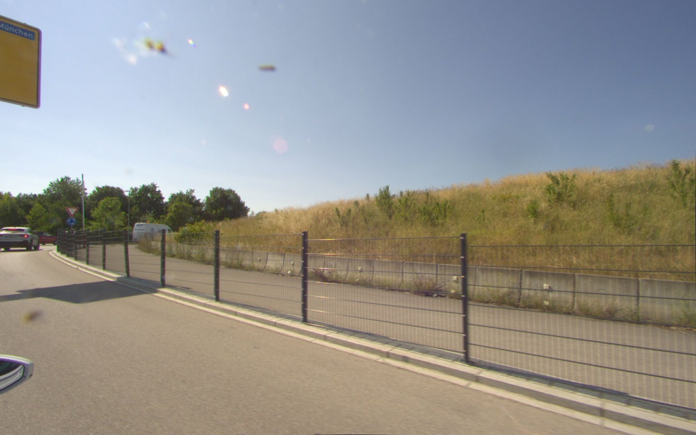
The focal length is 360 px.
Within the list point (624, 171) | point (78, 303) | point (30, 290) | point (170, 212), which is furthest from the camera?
point (170, 212)

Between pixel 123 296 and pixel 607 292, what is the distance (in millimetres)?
9940

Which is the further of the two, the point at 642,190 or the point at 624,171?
the point at 624,171

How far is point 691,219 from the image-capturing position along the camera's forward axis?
10889 millimetres

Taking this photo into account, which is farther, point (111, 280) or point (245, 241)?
point (245, 241)

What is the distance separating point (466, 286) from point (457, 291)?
10.0 inches

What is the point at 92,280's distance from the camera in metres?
9.91

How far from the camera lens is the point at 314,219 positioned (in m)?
22.5

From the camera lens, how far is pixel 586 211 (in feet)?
45.8

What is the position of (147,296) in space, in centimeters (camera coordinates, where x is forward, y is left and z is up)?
(766, 432, -150)

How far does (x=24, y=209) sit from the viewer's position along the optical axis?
7643cm

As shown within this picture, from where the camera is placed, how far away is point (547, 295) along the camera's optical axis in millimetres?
7471

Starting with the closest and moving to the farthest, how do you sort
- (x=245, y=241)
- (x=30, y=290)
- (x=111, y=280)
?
(x=30, y=290)
(x=111, y=280)
(x=245, y=241)

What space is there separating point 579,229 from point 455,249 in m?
4.27

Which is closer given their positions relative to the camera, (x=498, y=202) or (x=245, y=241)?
(x=498, y=202)

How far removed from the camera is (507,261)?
465 inches

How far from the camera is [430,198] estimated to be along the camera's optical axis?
63.8 feet

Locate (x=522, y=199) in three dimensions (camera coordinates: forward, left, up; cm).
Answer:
(1671, -818, 110)

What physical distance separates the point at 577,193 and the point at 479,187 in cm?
642

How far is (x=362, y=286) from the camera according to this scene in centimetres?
1008

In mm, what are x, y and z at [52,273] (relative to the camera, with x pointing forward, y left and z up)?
(11337, 9447, -1512)

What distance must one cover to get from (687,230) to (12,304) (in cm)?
1713

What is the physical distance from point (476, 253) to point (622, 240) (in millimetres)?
4306
